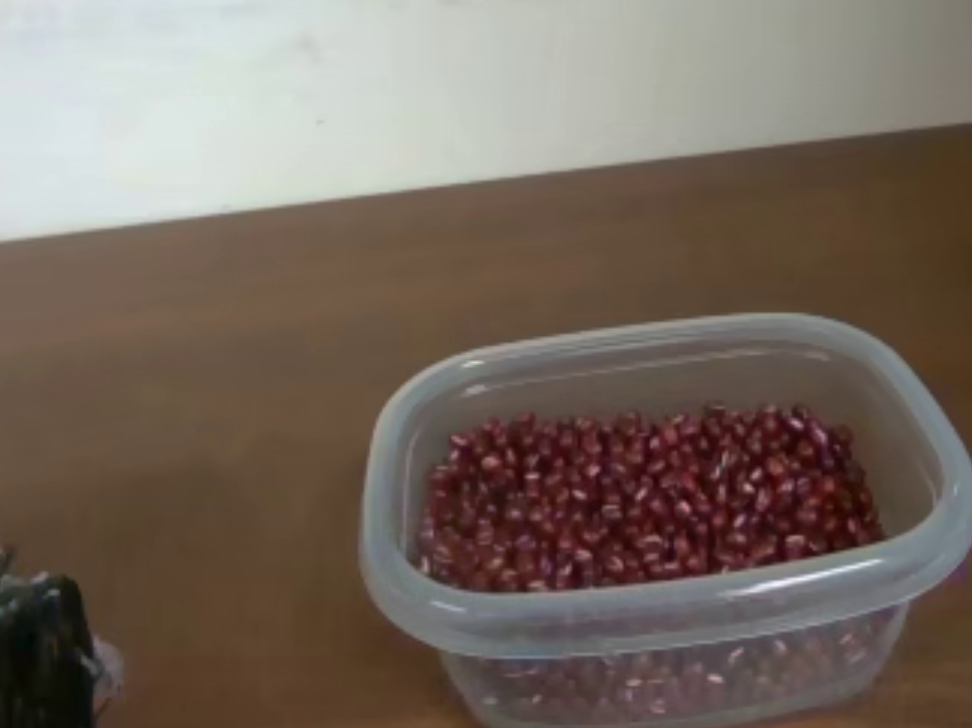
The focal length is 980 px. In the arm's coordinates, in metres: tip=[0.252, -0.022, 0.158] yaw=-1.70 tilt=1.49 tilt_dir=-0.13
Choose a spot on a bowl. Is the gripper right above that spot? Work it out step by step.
Bowl: at (558, 657)
Spot straight below the gripper: below the image
Offset right in the image ≈ -0.013 m
Offset up in the image ≈ 0.087 m
Image right, in the arm's axes = (cos(yaw), sin(yaw)) = (cos(-1.70), sin(-1.70)) = (-0.129, -0.992)
Image up, in the arm's axes = (-sin(yaw), cos(yaw)) = (0.992, -0.129)
Move = offset right * image right + offset up * image up = -0.013 * (-0.129, -0.992) + 0.087 * (0.992, -0.129) = (0.088, 0.002) m
Target = tip + move = (0.252, -0.022) + (0.088, 0.002) = (0.340, -0.020) m
Length of the move = sqrt(0.088^2 + 0.002^2) = 0.088 m
Lined up (within 0.02 m)? 0.088 >= 0.02, so no
